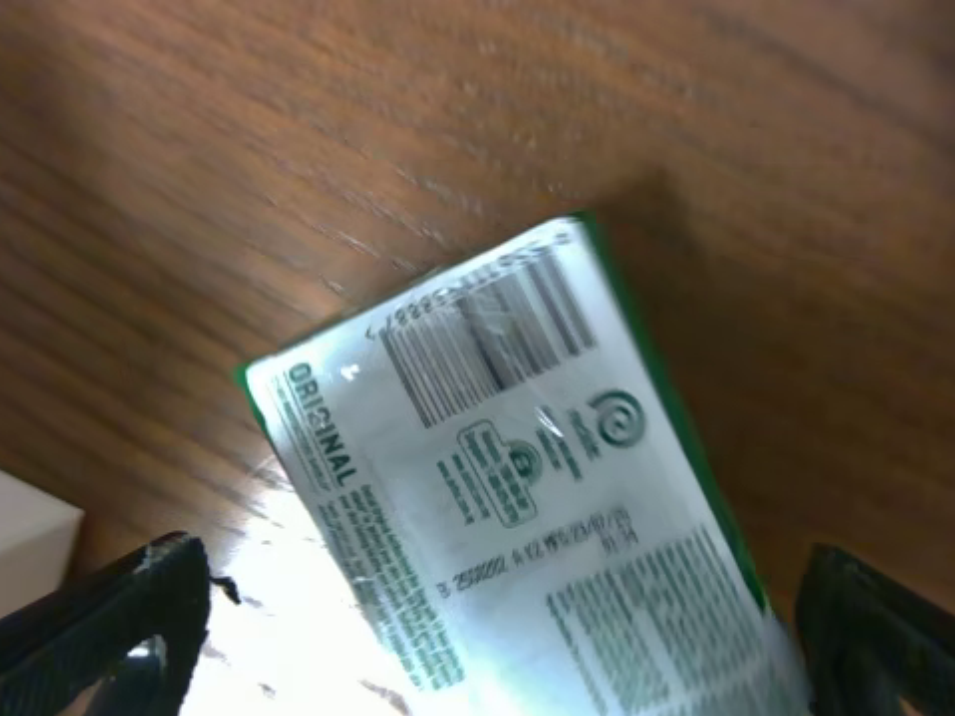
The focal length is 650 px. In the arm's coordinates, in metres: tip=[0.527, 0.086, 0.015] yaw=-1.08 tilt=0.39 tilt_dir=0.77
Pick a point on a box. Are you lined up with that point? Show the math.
Box: at (475, 427)
Spot straight below the gripper: (493, 593)
Error right in the image ≈ -0.002 m
Error up in the image ≈ 0.027 m
Image right, in the arm's axes = (cos(yaw), sin(yaw)) = (cos(-1.08), sin(-1.08)) = (0.471, -0.882)
Image up, in the arm's axes = (-sin(yaw), cos(yaw)) = (0.882, 0.471)
Move = error right × image right + error up × image up = -0.002 × (0.471, -0.882) + 0.027 × (0.882, 0.471) = (0.023, 0.014) m
New position = tip + move = (0.527, 0.086) + (0.023, 0.014) = (0.550, 0.100) m
Length of the move = √(0.023² + 0.014²) = 0.027 m
Lined up (within 0.02 m)? 0.027 ≥ 0.02, so no
